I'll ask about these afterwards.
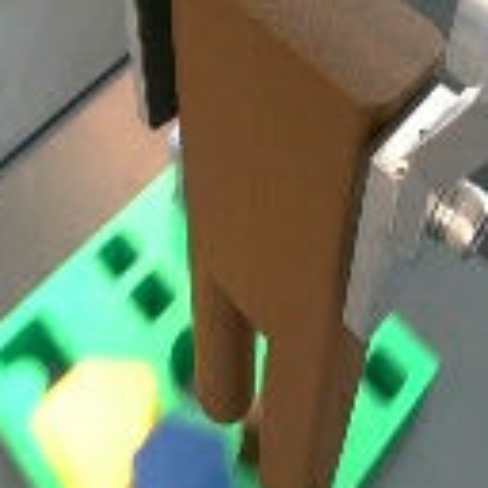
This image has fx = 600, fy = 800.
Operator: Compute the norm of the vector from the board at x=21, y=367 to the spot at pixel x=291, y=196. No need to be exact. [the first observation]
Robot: 12 inches
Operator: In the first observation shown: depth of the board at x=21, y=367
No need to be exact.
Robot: 15 inches
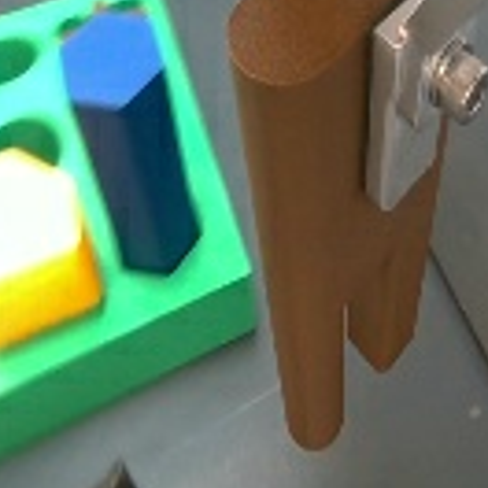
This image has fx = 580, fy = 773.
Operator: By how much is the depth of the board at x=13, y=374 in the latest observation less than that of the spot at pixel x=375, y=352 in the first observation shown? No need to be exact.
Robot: 4 inches
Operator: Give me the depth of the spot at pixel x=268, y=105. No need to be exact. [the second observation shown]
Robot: 5 inches
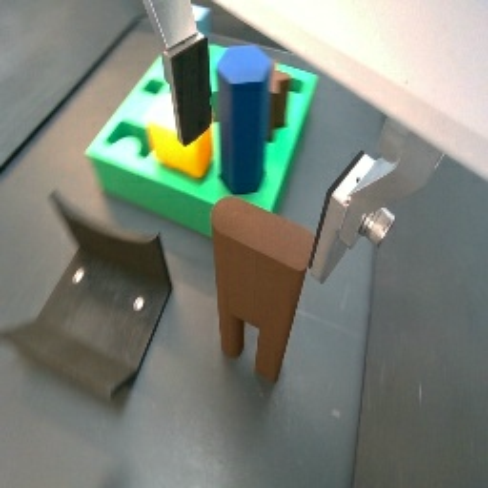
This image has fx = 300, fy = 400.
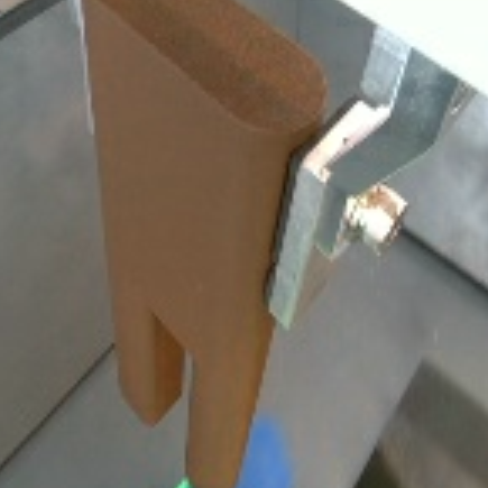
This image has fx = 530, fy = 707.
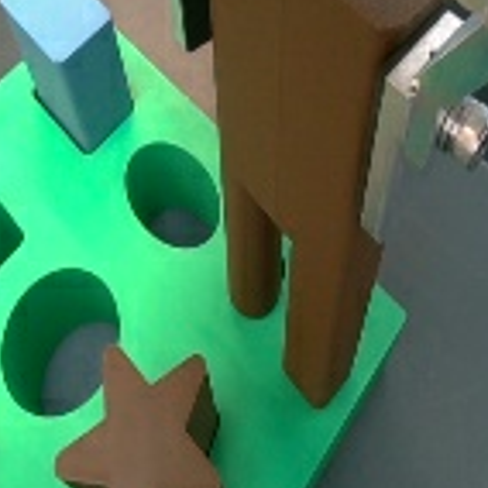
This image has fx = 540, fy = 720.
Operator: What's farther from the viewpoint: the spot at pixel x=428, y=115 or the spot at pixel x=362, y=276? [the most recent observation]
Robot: The spot at pixel x=362, y=276
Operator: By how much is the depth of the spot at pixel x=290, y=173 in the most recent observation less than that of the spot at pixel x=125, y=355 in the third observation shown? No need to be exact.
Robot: 5 inches
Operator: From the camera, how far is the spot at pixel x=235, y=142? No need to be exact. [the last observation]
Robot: 7 inches
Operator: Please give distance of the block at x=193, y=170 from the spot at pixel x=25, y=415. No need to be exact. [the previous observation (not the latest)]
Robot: 13 inches
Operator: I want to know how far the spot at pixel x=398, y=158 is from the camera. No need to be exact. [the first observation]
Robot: 4 inches
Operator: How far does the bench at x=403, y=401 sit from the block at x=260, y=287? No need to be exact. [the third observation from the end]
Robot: 6 inches
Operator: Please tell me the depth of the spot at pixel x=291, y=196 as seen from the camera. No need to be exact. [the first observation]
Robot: 5 inches
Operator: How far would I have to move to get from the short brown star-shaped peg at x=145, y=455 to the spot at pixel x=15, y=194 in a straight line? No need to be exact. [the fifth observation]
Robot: 6 inches
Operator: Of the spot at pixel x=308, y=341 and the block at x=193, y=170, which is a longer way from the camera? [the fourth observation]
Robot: The spot at pixel x=308, y=341
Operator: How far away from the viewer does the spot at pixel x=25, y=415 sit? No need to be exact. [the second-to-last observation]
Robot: 15 inches
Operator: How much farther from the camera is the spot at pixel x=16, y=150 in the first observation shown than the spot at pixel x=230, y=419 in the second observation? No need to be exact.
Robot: 8 inches
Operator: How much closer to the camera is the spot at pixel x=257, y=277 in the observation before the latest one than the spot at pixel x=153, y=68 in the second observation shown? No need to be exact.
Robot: 5 inches
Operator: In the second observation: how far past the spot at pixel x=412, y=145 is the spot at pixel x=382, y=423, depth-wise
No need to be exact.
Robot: 8 inches
